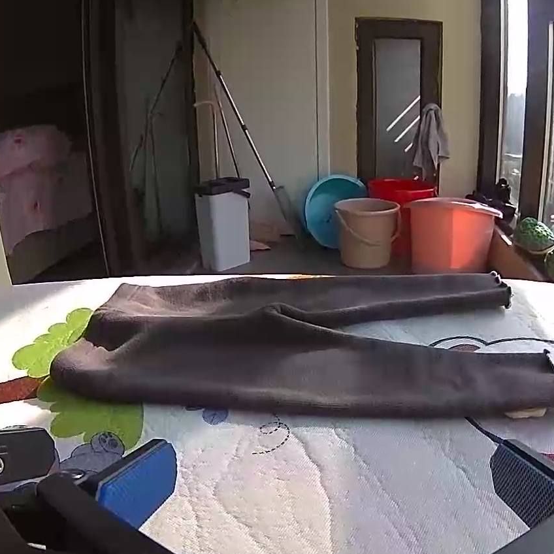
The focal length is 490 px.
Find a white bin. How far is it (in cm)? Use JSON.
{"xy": [221, 200], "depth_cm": 194.5}
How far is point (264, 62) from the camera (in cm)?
211.2
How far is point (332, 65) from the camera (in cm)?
214.8
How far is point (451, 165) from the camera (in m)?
2.345
